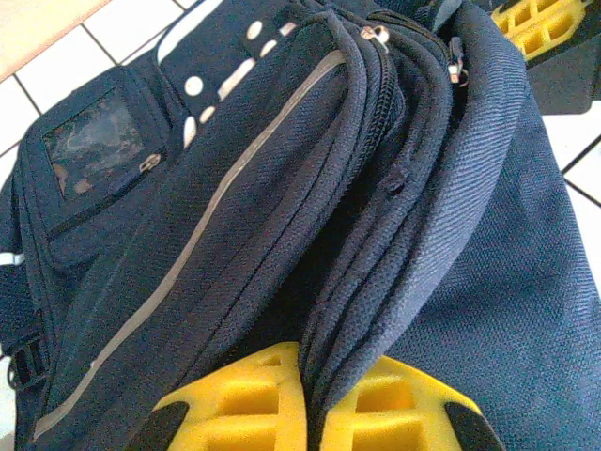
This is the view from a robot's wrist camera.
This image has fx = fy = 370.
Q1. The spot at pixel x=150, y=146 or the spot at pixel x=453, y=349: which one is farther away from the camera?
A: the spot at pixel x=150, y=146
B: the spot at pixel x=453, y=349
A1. A

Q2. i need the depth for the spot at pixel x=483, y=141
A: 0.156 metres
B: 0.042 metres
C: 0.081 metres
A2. C

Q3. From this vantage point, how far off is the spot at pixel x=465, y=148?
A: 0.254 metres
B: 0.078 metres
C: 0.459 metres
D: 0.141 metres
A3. B

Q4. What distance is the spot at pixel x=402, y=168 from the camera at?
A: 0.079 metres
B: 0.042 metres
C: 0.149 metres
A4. A

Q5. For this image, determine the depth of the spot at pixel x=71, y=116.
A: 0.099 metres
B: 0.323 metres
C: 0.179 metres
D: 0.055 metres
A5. B

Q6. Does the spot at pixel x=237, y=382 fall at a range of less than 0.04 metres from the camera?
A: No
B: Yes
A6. A

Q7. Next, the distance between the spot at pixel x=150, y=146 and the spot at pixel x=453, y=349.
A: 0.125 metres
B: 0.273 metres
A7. B

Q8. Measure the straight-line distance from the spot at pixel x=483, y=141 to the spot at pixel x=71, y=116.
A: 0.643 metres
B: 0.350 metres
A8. B

